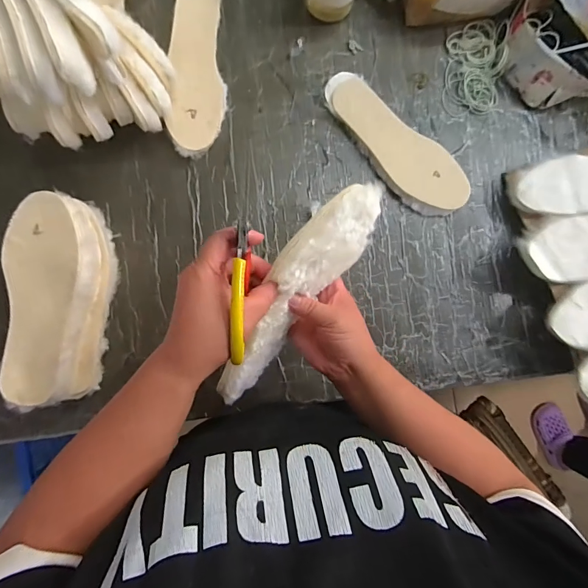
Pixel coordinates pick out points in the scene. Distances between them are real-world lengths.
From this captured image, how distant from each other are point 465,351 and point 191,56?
1.967 feet

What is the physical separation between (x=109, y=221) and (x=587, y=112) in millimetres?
755

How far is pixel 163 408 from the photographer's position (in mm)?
305

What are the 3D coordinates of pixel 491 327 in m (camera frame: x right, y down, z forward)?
(0.297, 0.051, 0.567)

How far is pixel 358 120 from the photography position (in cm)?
56.3

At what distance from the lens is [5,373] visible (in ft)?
1.45

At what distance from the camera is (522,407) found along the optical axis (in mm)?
1320

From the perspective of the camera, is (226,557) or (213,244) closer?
(226,557)

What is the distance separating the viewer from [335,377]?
379 millimetres

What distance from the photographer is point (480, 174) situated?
58.9cm

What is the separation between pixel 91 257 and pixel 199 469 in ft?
1.06

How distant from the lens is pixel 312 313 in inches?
14.35

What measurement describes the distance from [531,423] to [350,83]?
131.2 centimetres

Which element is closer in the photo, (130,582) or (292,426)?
(130,582)

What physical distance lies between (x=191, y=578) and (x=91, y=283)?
375 mm

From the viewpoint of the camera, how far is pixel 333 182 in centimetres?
57.7

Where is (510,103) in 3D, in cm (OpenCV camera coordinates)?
(34.6, -30.5, 60.1)

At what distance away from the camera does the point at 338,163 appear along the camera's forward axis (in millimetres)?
581

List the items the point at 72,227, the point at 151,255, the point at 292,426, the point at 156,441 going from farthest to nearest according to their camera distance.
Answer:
the point at 151,255 → the point at 72,227 → the point at 292,426 → the point at 156,441

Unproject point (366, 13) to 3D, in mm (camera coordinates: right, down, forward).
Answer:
(114, -441, 591)

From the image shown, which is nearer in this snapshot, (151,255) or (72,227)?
(72,227)

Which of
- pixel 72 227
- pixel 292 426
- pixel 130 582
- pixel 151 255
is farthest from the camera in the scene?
pixel 151 255

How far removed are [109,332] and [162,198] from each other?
0.21 metres
